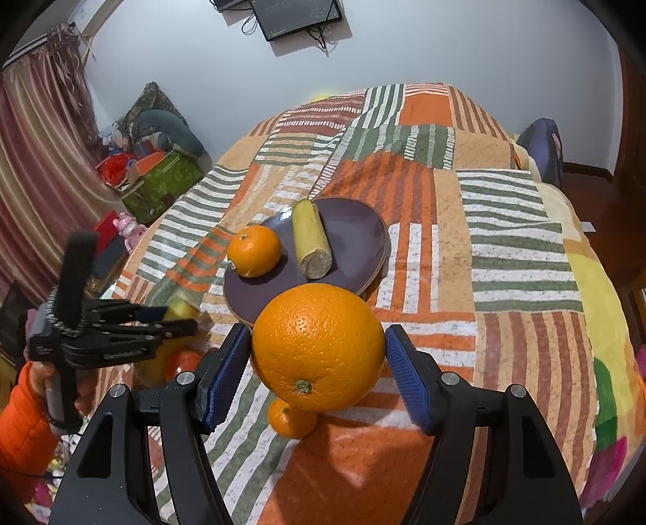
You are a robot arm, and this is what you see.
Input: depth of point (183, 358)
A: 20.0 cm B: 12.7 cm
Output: A
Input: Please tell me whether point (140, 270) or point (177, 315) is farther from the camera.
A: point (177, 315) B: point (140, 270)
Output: B
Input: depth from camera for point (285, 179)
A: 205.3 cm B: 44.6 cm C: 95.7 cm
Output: B
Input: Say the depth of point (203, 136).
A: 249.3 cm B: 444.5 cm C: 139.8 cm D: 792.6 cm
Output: C
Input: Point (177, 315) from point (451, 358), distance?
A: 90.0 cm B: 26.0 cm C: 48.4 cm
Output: B
